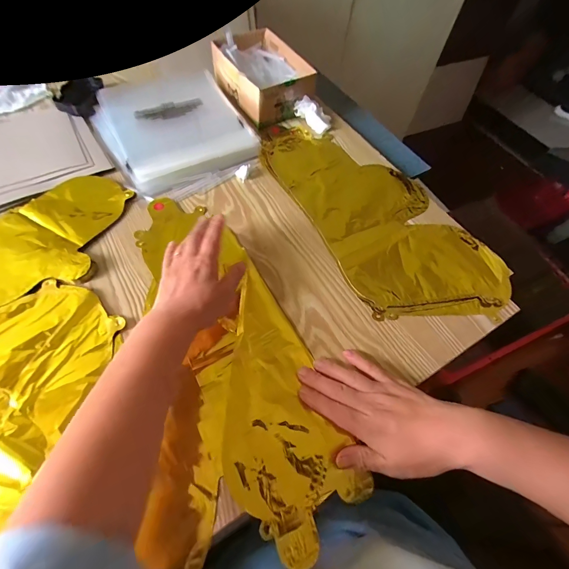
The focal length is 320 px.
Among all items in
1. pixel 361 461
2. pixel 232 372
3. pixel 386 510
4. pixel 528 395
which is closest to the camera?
pixel 361 461

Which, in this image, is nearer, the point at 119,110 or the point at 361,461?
the point at 361,461

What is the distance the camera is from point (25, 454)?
0.305m

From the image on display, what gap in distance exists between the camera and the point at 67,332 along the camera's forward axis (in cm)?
36.9

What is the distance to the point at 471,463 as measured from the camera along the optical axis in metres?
0.274

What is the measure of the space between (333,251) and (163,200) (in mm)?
267

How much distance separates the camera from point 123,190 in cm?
47.8

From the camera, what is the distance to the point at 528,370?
27.84 inches

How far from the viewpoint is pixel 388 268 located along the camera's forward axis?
1.453 feet

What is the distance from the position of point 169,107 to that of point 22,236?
320mm

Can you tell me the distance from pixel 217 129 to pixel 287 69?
19.4 cm

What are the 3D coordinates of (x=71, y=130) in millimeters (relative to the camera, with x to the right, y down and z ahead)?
(-366, -264, 544)

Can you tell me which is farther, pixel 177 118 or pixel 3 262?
pixel 177 118

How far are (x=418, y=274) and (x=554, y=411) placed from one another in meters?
0.550

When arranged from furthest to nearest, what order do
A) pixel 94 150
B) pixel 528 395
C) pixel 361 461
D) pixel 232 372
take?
1. pixel 528 395
2. pixel 94 150
3. pixel 232 372
4. pixel 361 461

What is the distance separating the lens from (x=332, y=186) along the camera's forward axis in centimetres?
51.6

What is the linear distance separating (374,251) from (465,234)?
15.5 cm

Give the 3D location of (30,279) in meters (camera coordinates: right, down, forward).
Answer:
(-0.319, -0.006, 0.397)

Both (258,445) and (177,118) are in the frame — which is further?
(177,118)

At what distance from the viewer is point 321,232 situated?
46.8 cm

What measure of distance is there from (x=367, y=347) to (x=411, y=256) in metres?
0.161

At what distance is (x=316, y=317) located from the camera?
1.315ft

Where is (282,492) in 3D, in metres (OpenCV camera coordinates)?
(-0.002, 0.196, 0.298)
